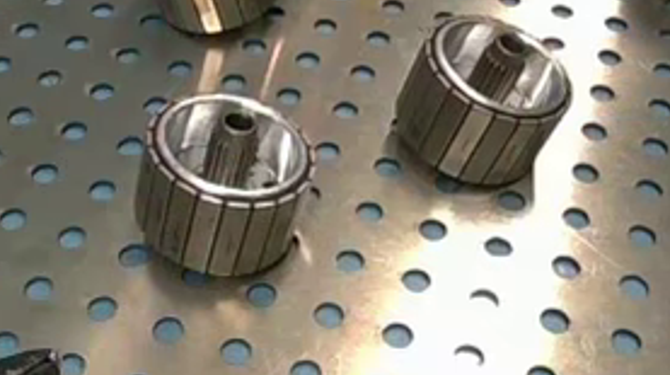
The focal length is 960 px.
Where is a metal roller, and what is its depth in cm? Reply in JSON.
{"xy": [484, 93], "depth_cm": 23.4}
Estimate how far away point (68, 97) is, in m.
0.25
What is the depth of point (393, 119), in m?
0.25
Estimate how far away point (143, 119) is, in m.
0.25
